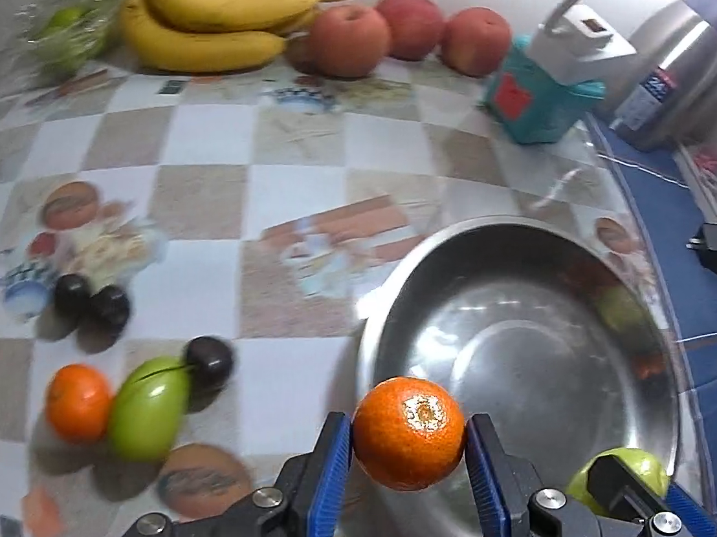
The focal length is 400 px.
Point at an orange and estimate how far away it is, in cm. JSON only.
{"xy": [409, 428], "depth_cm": 11.4}
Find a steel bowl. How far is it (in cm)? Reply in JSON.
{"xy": [502, 311], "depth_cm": 25.9}
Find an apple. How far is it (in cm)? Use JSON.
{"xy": [477, 37], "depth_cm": 32.1}
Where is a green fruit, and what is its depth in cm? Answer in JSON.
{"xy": [150, 404], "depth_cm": 14.7}
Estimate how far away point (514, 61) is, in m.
0.29
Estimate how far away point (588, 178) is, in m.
0.36
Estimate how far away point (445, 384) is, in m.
0.23
